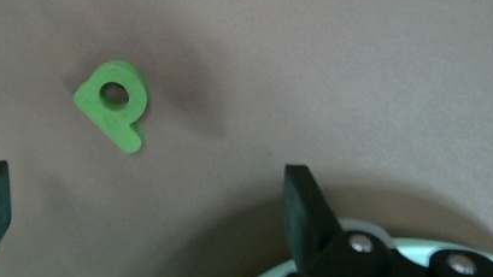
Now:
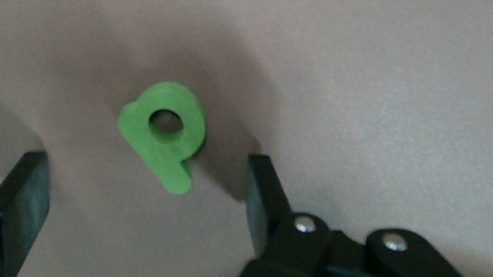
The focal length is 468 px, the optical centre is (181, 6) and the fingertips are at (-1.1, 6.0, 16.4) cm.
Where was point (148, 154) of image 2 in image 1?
[102, 121]
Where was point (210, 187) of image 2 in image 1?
[158, 144]
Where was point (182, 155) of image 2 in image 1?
[131, 119]
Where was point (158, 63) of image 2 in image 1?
[103, 45]
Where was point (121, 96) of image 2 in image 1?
[75, 76]
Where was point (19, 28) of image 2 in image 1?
out of view
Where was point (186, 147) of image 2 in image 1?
[133, 112]
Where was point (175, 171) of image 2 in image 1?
[126, 133]
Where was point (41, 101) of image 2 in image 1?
[8, 87]
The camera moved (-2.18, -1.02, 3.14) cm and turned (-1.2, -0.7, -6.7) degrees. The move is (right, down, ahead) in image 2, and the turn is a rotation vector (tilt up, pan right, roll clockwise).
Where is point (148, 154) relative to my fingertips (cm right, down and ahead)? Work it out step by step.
Match in image 1: (102, 121)
Lens distortion: small
Corrected for the turn = (102, 121) rotated by (1.2, 0.7, 6.7) degrees = (96, 101)
Disparity in y = 101 − 154 = -53 px
Pixels from centre = 101 − 6 = 95 px
Depth = (focal length × move down − pixels from centre × move ahead) / disparity = (468 × (-1.02) − 95 × 3.14) / (-53) = (-477.36 − 298.3) / (-53) = -775.66 / (-53) = 14.6 cm
Right of the camera = (x − centre x) × depth / focal length = (148 − 181) × 14.6 / 468 = -1.0 cm
Down from the camera = (y − centre y) × depth / focal length = (154 − 6) × 14.6 / 468 = 4.6 cm
Offset = (right, down, depth) − fingertips = (-1.0, 4.6, 14.6) − (-1.1, 6.0, 16.4) = (0.1, -1.4, -1.8) cm
Would closing now pinch that exact spot? maybe
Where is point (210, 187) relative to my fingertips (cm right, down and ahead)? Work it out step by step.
Match in image 1: (158, 144)
Lens distortion: small
Corrected for the turn = (158, 144) rotated by (1.2, 0.7, 6.7) degrees = (149, 130)
Disparity in x = 149 − 210 = -61 px
Pixels from centre = 149 − 181 = -32 px
Depth = (focal length × move right − pixels from centre × move ahead) / disparity = (468 × (-2.18) − (-32) × 3.14) / (-61) = (-1020.24 − (-100.48)) / (-61) = -919.76 / (-61) = 15.1 cm
Right of the camera = (x − centre x) × depth / focal length = (210 − 181) × 15.1 / 468 = 0.9 cm
Down from the camera = (y − centre y) × depth / focal length = (187 − 6) × 15.1 / 468 = 5.8 cm
Offset = (right, down, depth) − fingertips = (0.9, 5.8, 15.1) − (-1.1, 6.0, 16.4) = (2.0, -0.2, -1.3) cm
Would closing now pinch that exact spot? maybe
